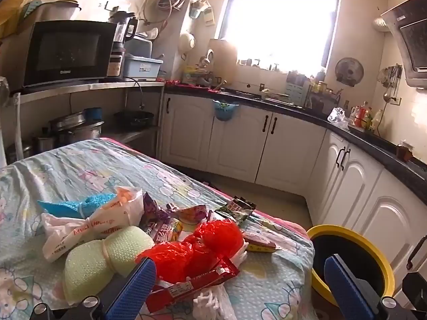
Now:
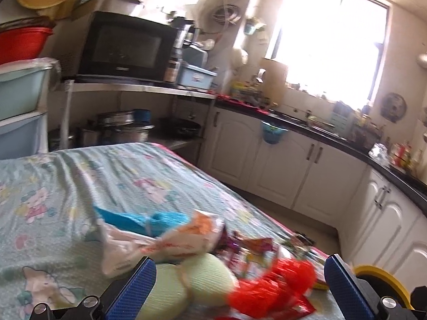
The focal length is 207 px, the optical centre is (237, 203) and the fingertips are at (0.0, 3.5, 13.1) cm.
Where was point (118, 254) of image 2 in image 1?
[54, 239]
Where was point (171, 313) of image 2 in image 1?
[96, 285]
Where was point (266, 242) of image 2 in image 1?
[199, 210]
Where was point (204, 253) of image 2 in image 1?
[128, 226]
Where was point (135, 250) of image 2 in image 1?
[69, 232]
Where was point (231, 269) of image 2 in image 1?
[155, 239]
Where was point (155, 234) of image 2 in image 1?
[87, 216]
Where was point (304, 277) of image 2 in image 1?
[223, 236]
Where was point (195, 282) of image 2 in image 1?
[114, 252]
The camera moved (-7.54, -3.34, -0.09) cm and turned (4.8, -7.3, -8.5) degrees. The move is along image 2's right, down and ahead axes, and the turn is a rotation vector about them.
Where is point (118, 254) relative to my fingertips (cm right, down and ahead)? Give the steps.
In image 1: (54, 239)
Lens distortion: too large to triangulate
Depth by eye ≈ 21.6 cm
Right of the camera ≈ -14.4 cm
Down from the camera ≈ 6.2 cm
From the fingertips = (right, down, depth) - fingertips = (-14.4, 6.2, 21.6) - (0.0, 3.5, 13.1) = (-14.4, 2.7, 8.5) cm
If I closed now, would that point be between the fingertips? no
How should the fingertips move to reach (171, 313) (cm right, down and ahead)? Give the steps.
In image 1: (96, 285)
Lens distortion: too large to triangulate
Depth by eye ≈ 18.6 cm
Right of the camera ≈ -6.9 cm
Down from the camera ≈ 11.5 cm
From the fingertips = (right, down, depth) - fingertips = (-6.9, 11.5, 18.6) - (0.0, 3.5, 13.1) = (-6.9, 8.0, 5.5) cm
If I closed now, would that point be between the fingertips? no
